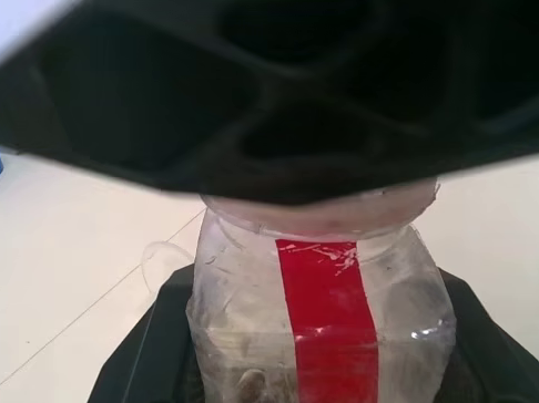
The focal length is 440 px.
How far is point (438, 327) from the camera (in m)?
0.060
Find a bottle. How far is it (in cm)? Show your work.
Position in the image: (319, 310)
Edges: (197, 355), (454, 334)
Size in pixels = sqrt((454 - 197)^2 + (355 - 334)^2) = 258 px
True size ≈ 3.6 cm
Distance from the camera = focal length * true size / size in pixels = 440 * 3.6 / 258 = 6.1 cm
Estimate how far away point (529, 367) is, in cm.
6.1
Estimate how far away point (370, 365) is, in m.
0.060
